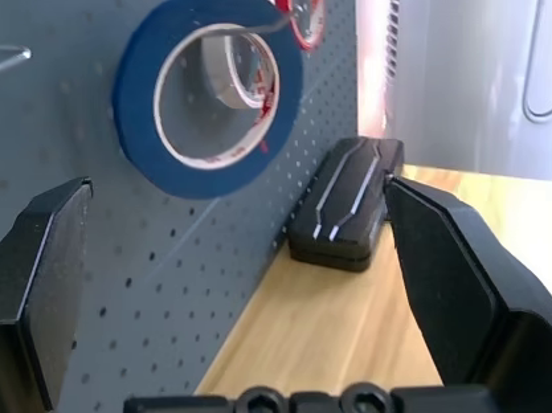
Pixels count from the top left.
Between the spot at column 98, row 170 and the spot at column 527, row 321, the one closer to the camera is the spot at column 527, row 321.
The camera sees the spot at column 548, row 369 at a depth of 0.084 m.
The picture puts the spot at column 483, row 166 at a depth of 0.940 m.
Seen from the camera, the spot at column 4, row 17 lies at a depth of 0.182 m.
From the viewpoint of this photo, the spot at column 89, row 302 is 0.252 m away.
